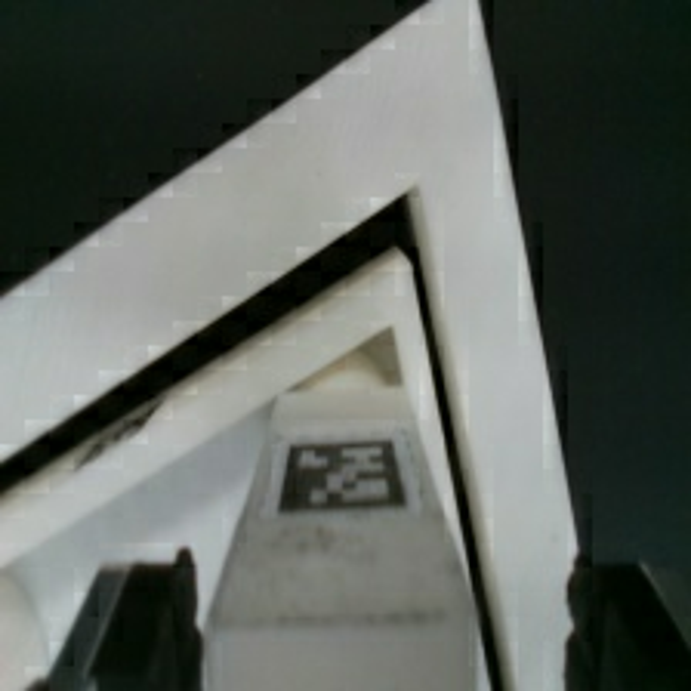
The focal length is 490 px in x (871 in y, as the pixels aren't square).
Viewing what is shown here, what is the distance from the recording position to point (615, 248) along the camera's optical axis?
14.0 centimetres

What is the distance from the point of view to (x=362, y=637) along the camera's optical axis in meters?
0.064

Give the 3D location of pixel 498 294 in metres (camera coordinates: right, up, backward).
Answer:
(0.037, 0.006, -0.121)

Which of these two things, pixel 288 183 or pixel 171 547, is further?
pixel 171 547

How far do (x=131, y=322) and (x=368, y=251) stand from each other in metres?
0.062

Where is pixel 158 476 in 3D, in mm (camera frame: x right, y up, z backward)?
(-57, -23, -144)

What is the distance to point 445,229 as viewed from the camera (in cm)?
11.8

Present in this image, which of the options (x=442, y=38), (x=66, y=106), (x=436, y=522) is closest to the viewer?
(x=436, y=522)

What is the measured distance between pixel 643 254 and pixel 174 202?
0.419 ft

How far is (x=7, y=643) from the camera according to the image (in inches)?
5.75

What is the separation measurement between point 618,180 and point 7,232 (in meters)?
0.172

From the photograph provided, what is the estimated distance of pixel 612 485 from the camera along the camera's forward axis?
0.146 meters

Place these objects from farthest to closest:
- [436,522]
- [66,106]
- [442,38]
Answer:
[66,106] → [442,38] → [436,522]

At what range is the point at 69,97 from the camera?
5.30 inches

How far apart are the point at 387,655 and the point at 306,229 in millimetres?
66

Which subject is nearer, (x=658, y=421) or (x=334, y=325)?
(x=334, y=325)

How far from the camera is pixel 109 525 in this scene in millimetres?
146

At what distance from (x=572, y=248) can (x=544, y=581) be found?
53mm

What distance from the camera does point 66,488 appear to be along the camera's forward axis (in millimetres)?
120

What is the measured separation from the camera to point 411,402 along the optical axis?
4.82 inches

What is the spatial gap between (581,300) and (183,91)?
117mm

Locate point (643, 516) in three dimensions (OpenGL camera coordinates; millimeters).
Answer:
(88, -30, -148)
